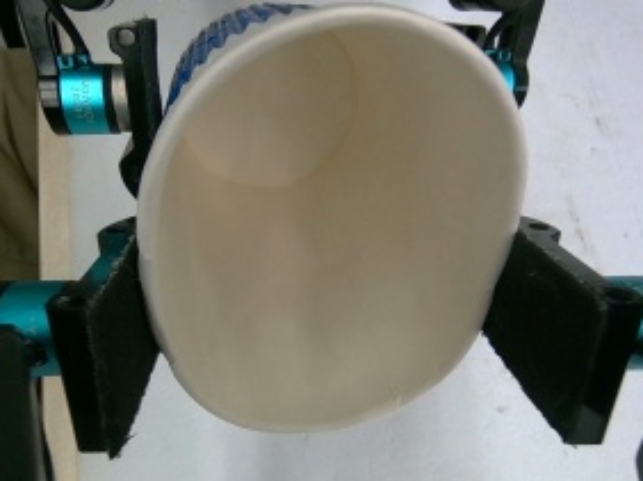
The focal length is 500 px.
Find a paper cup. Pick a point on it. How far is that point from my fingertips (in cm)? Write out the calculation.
Where the fingertips would meet: at (322, 301), depth: about 11.2 cm
Paper cup: at (334, 176), depth: about 15.9 cm
Forward = object depth - fingertip depth = 15.9 - 11.2 = 4.7 cm
Right of the fingertips: about 0.8 cm
Down from the fingertips: about -3.7 cm
Straight-line distance = sqrt(forward^2 + right^2 + down^2) = sqrt(4.7^2 + 0.8^2 + (-3.7)^2) = 6.0 cm
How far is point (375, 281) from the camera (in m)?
0.13
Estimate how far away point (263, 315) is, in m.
0.13
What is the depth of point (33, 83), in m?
0.34
